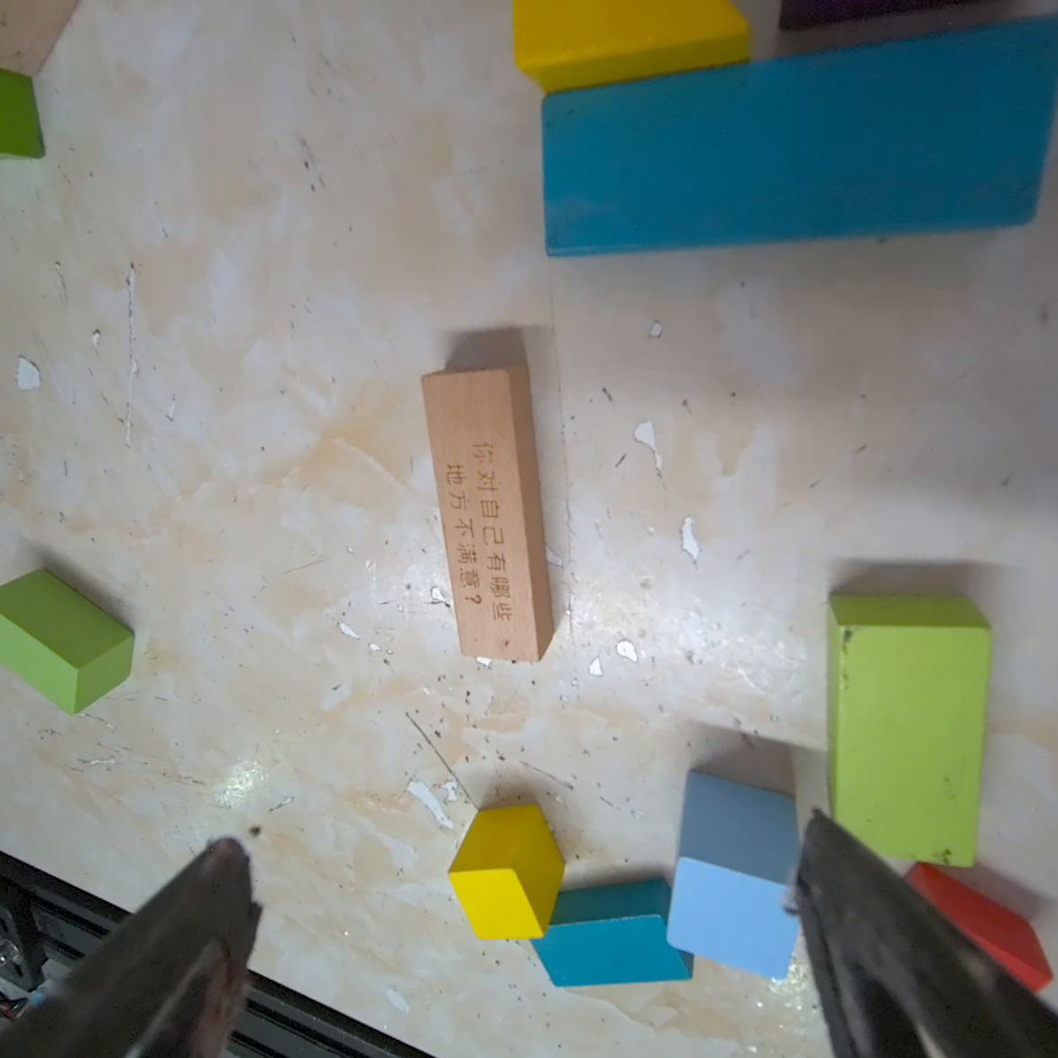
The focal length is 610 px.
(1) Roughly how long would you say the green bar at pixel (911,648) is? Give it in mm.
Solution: close to 62 mm
